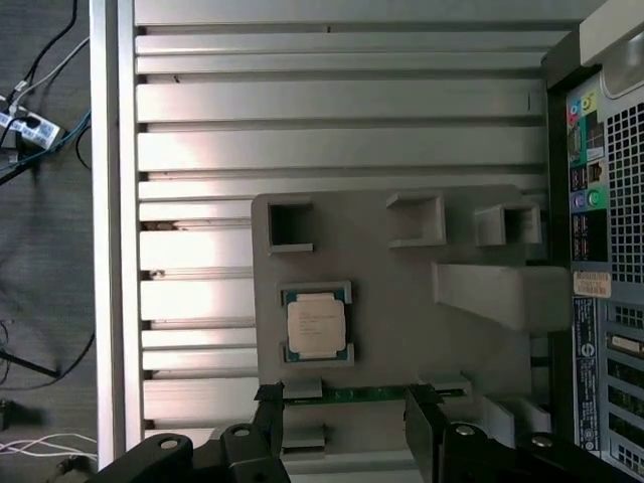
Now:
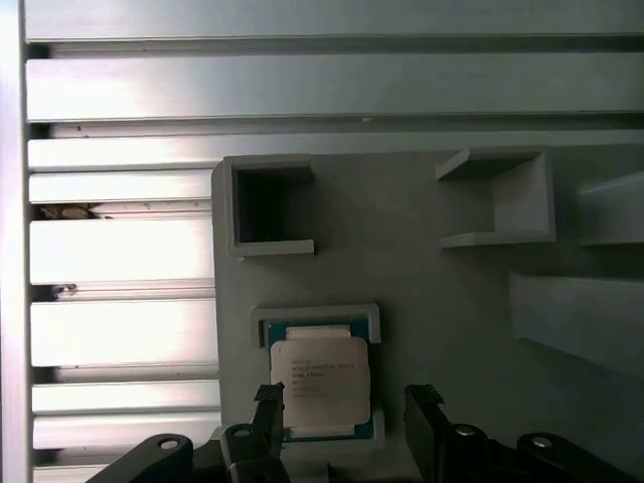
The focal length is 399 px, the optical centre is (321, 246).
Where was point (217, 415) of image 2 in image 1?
[255, 350]
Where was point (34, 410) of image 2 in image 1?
[143, 346]
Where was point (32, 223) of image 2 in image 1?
[141, 233]
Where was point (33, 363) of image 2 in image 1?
[142, 318]
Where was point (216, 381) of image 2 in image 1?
[254, 329]
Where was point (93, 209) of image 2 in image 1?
[174, 224]
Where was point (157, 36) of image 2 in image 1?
[216, 118]
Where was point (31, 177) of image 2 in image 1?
[140, 204]
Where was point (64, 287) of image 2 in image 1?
[157, 272]
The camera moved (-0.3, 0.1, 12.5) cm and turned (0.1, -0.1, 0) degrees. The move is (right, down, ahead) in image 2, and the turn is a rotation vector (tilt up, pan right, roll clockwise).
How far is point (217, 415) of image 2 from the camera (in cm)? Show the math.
Match in image 1: (255, 350)
Lens distortion: small
Without the rotation = (255, 350) rotated by (-0.1, 0.1, 0) degrees = (256, 351)
Parallax in y = 351 - 415 = -64 px
Pixels from centre = 351 - 246 = 105 px
Depth = (focal length * move down - pixels from centre * move ahead) / parallax = (399 * 0.1 - 105 * 12.5) / (-64) = (39.9 - 1312.5) / (-64) = -1272.6 / (-64) = 19.9 cm
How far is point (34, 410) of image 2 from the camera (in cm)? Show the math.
Match in image 1: (143, 346)
Lens distortion: small
Without the rotation = (143, 346) rotated by (-0.1, 0.1, 0) degrees = (144, 347)
Parallax in x = 144 - 34 = 110 px
Pixels from centre = 144 - 321 = -177 px
Depth = (focal length * move right - pixels from centre * move ahead) / parallax = (399 * (-0.3) - (-177) * 12.5) / 110 = (-119.7 - (-2212.5)) / 110 = 2092.8 / 110 = 19.0 cm
